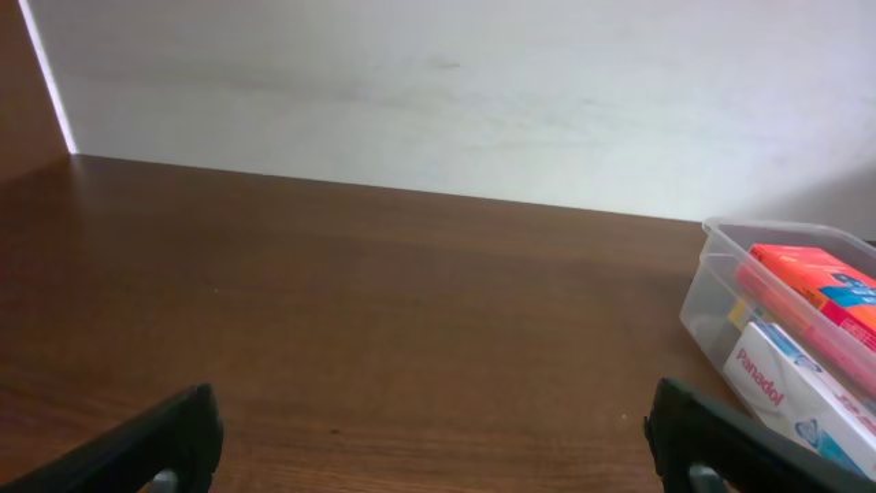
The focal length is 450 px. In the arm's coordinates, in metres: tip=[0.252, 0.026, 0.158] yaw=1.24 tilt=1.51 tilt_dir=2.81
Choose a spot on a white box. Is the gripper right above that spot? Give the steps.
White box: at (801, 403)
Where the gripper would land: below the picture
Offset right in the picture ≈ 0.252 m
Offset up in the picture ≈ 0.136 m
Picture right, in the arm's axes = (cos(yaw), sin(yaw)) = (cos(1.24), sin(1.24)) = (0.325, 0.946)
Picture up, in the arm's axes = (-sin(yaw), cos(yaw)) = (-0.946, 0.325)
Move = offset right * picture right + offset up * picture up = 0.252 * (0.325, 0.946) + 0.136 * (-0.946, 0.325) = (-0.047, 0.283) m
Goal = tip + move = (0.252, 0.026) + (-0.047, 0.283) = (0.205, 0.309) m
Distance to move = sqrt((-0.047)^2 + 0.283^2) = 0.287 m
Lined up (within 0.02 m)? 0.287 >= 0.02, so no
